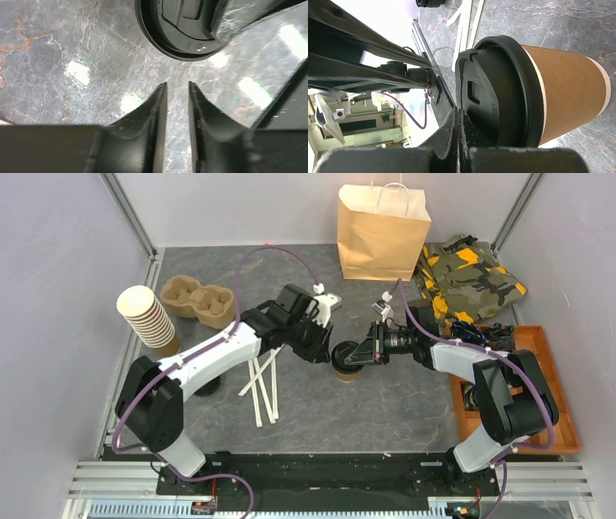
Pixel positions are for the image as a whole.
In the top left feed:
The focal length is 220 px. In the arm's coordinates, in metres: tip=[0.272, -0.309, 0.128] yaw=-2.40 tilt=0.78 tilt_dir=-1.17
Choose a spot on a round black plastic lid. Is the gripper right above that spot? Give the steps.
Round black plastic lid: at (176, 5)
Where the gripper would land: (148, 62)
Error right in the picture ≈ 0.001 m
Error up in the picture ≈ 0.056 m
Picture right, in the arm's axes = (cos(yaw), sin(yaw)) = (cos(-2.40), sin(-2.40)) = (-0.737, -0.675)
Picture up, in the arm's axes = (-sin(yaw), cos(yaw)) = (0.675, -0.737)
Move = error right × picture right + error up × picture up = 0.001 × (-0.737, -0.675) + 0.056 × (0.675, -0.737) = (0.037, -0.042) m
Goal = tip + move = (0.272, -0.309) + (0.037, -0.042) = (0.309, -0.351) m
Distance to move = √(0.037² + (-0.042)²) = 0.056 m
Lined up (within 0.02 m)? 0.056 ≥ 0.02, so no
